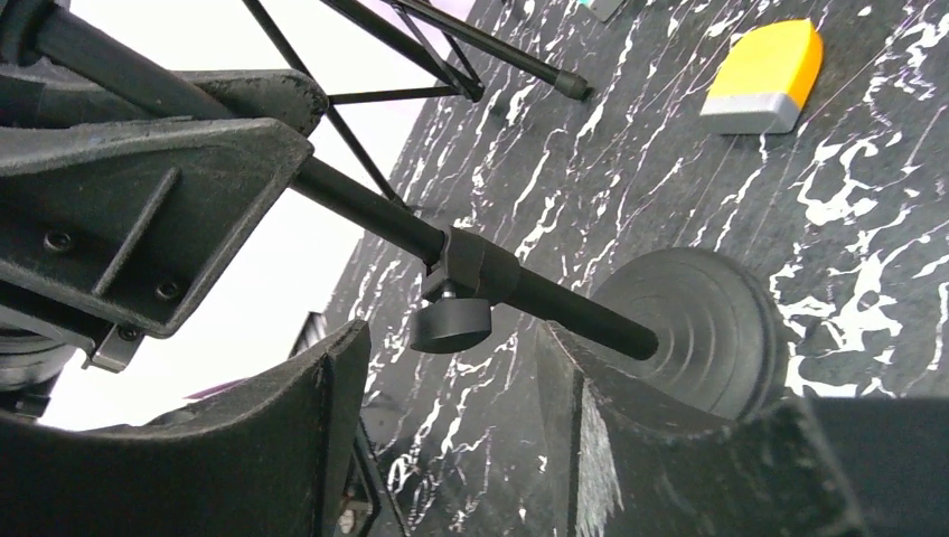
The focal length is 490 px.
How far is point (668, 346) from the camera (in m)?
0.245
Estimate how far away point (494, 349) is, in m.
0.366
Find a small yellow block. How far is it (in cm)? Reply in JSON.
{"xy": [762, 84], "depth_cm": 23.3}
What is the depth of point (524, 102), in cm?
46.2
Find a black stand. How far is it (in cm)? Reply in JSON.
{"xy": [462, 83], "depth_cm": 50.3}
